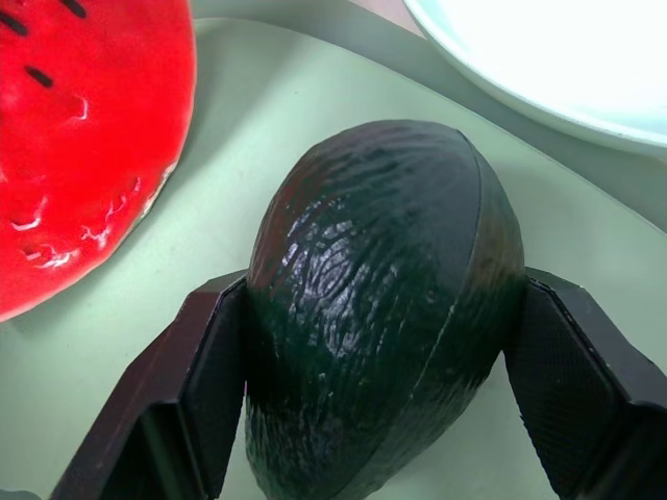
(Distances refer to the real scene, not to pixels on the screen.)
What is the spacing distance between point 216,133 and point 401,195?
0.311 feet

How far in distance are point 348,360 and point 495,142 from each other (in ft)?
0.306

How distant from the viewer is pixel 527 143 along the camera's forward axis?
0.411 feet

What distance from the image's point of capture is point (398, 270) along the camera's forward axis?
0.066 m

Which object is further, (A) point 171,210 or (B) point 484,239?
(A) point 171,210

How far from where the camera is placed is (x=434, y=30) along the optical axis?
0.412 feet

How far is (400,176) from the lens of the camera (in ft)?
0.238

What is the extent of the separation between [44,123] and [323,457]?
4.03 inches

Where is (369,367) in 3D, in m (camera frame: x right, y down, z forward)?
(0.007, 0.019, 0.065)

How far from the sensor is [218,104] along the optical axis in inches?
5.78

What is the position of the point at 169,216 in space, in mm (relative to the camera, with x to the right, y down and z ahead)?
(-53, -11, 138)

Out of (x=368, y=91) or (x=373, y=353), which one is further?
(x=368, y=91)

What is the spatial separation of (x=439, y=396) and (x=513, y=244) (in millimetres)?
31

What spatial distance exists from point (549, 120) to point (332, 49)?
0.078 m

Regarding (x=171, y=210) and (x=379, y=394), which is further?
(x=171, y=210)

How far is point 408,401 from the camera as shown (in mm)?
67

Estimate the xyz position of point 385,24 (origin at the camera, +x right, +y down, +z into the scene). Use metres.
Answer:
(0.021, -0.081, 0.147)

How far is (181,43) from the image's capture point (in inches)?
4.66

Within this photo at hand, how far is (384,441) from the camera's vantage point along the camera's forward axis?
68mm

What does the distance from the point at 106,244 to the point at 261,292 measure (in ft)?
0.237

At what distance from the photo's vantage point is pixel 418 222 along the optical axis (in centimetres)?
6.8
